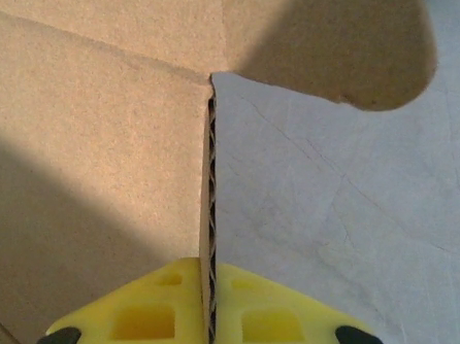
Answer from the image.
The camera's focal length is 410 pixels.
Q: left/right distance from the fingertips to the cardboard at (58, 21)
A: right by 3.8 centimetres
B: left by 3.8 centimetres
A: B
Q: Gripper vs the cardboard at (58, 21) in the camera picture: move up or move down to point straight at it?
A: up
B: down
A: A
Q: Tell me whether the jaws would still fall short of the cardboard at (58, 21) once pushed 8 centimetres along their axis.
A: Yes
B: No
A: B
